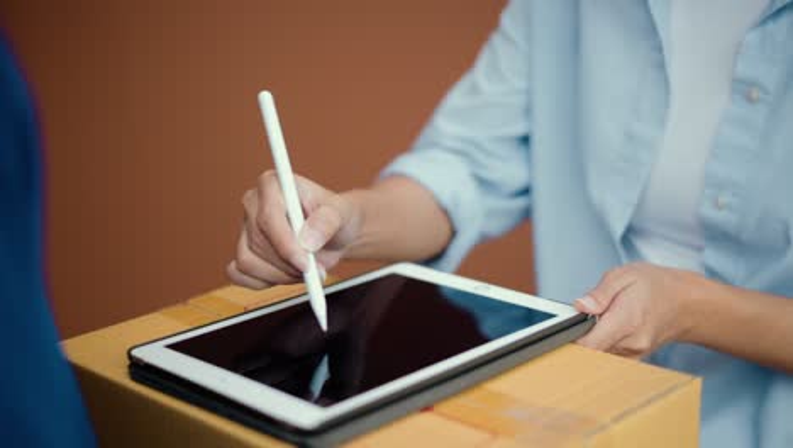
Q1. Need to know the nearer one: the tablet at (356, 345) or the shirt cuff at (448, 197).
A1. tablet

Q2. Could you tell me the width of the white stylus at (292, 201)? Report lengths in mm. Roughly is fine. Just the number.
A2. 9

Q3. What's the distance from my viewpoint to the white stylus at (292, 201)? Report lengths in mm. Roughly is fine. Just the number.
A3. 936

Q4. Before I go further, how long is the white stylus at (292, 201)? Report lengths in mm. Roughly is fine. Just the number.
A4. 157

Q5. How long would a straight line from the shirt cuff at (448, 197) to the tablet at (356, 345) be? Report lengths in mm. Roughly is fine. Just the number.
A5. 376

